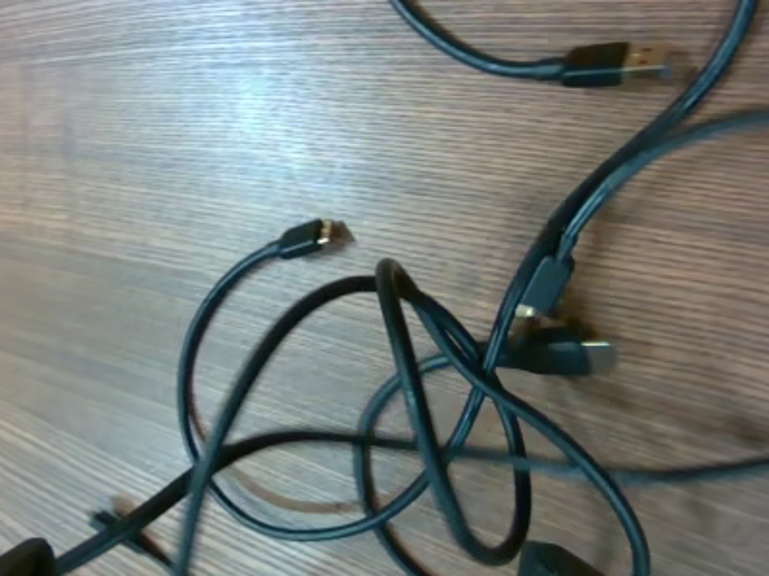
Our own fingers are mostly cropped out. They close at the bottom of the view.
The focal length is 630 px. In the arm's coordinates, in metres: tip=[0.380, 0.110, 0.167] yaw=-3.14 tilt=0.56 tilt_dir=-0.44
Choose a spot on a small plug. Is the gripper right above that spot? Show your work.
Small plug: pixel (606, 64)
Going straight down, the gripper lands at: (512, 361)
Error right in the image: about 0.023 m
Error up in the image: about 0.105 m
Image right, in the arm's axes = (cos(yaw), sin(yaw)) = (cos(-3.14), sin(-3.14)) = (-1.000, -0.002)
Image up, in the arm's axes = (-sin(yaw), cos(yaw)) = (0.002, -1.000)
Move = error right * image right + error up * image up = 0.023 * (-1.000, -0.002) + 0.105 * (0.002, -1.000) = (-0.023, -0.105) m
Target = tip + move = (0.380, 0.110) + (-0.023, -0.105) = (0.357, 0.005) m
Length of the move = sqrt((-0.023)^2 + (-0.105)^2) = 0.107 m
Lined up (within 0.02 m)? 0.107 >= 0.02, so no
